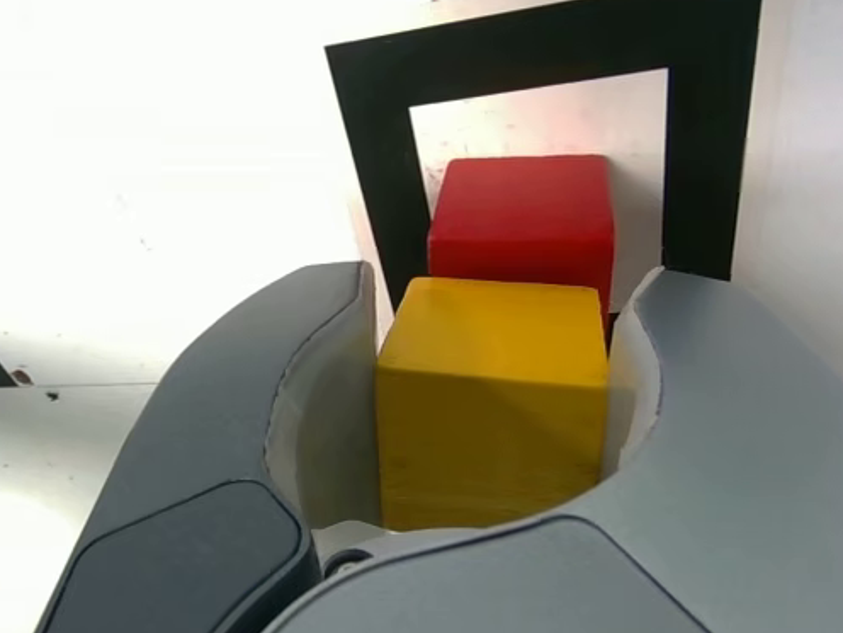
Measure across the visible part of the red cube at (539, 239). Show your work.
Physical size ~ 3.8 cm
Endpoints: (429, 239), (612, 239)
Apparent size = 612 - 429 = 183 px
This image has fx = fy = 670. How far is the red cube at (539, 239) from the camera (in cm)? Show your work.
Depth = focal length * physical size / apparent size = 670 * 3.8 / 183 = 13.9 cm
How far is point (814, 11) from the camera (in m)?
0.138
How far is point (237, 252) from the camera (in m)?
0.209
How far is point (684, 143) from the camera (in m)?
0.161
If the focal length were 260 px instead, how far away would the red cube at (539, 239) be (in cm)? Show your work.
Depth = focal length * physical size / apparent size = 260 * 3.8 / 183 = 5.4 cm
